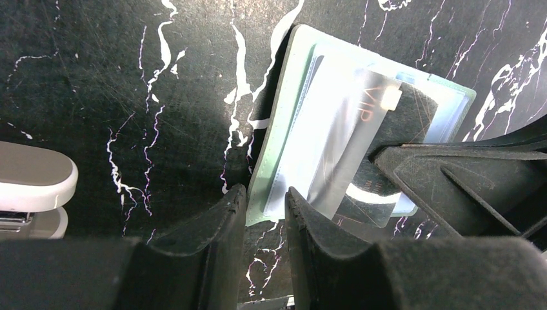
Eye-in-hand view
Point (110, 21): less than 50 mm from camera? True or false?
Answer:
false
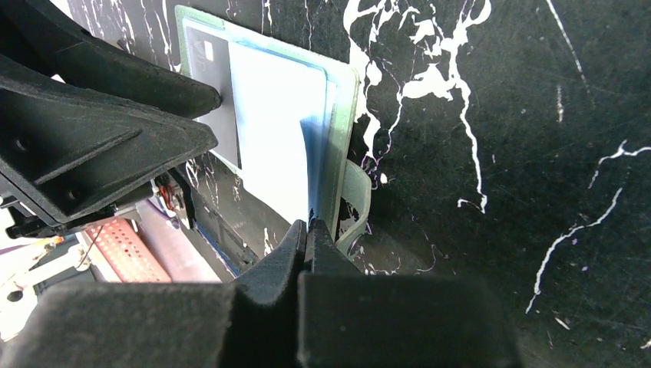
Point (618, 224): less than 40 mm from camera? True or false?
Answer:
false
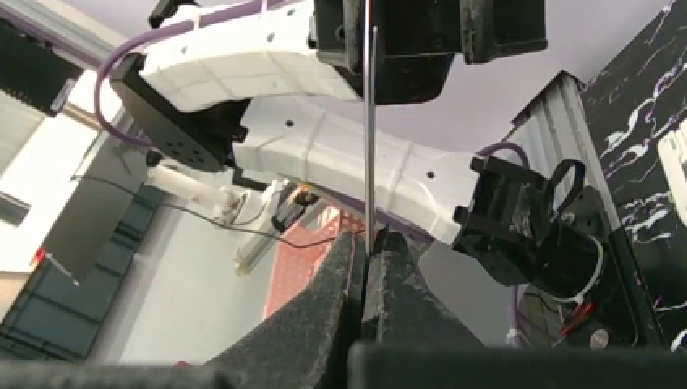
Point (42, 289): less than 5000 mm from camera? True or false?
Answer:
true
